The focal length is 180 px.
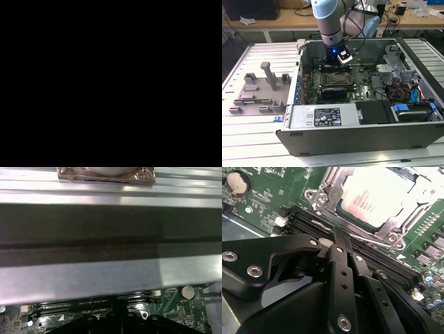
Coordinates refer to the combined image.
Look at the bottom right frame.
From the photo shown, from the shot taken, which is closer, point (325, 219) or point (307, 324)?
point (307, 324)

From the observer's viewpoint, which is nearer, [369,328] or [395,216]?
[369,328]

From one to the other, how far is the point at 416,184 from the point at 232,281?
13.3 centimetres

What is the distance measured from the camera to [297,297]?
7.6cm

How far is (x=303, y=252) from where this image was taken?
0.104m

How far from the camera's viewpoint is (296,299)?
0.075m

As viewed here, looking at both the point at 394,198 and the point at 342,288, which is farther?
the point at 394,198

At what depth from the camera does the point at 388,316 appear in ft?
0.264

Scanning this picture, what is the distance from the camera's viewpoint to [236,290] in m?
0.067

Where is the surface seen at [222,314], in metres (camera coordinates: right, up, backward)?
(-0.044, -0.026, -0.068)

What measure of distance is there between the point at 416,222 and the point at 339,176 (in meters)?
0.076

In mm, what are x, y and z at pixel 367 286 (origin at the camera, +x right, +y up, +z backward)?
(19, -20, -98)

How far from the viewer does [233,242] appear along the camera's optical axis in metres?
0.078

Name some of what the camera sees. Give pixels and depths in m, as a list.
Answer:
- cpu (376, 194): 0.137 m
- coin cell battery (237, 181): 0.158 m

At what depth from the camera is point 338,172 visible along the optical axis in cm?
13.5

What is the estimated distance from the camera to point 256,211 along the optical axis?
0.586 ft

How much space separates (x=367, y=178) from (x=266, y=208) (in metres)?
0.104
